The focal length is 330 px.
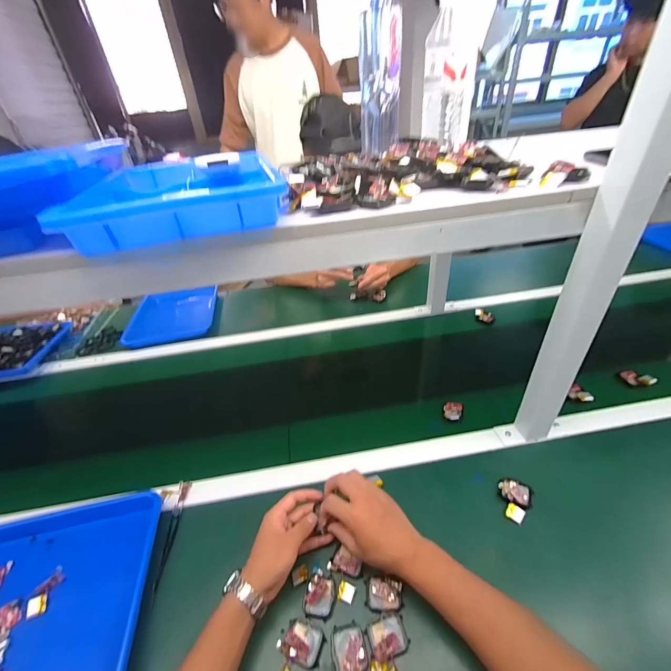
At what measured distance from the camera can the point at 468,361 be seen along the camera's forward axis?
930mm

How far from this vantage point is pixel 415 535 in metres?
0.41

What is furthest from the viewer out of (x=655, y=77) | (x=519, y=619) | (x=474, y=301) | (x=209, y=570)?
(x=474, y=301)

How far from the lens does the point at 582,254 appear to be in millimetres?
408

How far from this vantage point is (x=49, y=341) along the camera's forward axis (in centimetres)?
89.4

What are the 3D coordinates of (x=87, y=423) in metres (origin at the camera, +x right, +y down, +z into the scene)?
(-0.847, 0.299, 1.125)

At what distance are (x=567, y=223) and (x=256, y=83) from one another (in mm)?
1257

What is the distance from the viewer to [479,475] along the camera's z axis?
20.88 inches

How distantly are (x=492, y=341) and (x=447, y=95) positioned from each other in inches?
22.07

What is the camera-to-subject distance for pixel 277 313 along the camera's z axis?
44.09 inches

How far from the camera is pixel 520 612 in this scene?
1.135 ft

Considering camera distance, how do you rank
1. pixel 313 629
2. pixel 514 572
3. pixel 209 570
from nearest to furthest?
pixel 313 629
pixel 514 572
pixel 209 570

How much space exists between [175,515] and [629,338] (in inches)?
63.94

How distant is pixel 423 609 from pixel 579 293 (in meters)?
0.45

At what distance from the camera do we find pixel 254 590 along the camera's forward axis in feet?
1.26

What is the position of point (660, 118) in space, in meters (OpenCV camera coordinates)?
(0.297, -0.199, 0.301)

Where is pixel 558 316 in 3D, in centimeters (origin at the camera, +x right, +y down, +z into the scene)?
(31.2, -2.7, 46.2)

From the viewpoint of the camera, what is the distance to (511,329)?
0.80 meters

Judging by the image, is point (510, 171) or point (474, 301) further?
point (474, 301)

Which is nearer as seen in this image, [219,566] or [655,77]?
[655,77]

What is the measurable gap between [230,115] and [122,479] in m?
1.40

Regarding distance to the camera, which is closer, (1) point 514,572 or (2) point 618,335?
(1) point 514,572

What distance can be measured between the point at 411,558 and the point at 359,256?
0.36 m
